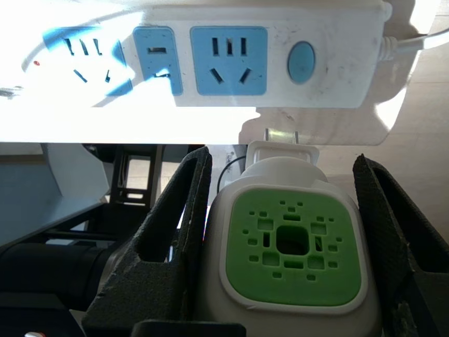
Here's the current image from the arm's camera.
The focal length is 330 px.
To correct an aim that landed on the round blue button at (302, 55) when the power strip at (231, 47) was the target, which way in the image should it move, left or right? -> left
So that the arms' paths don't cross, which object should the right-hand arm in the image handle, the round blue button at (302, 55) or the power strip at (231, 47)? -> the round blue button
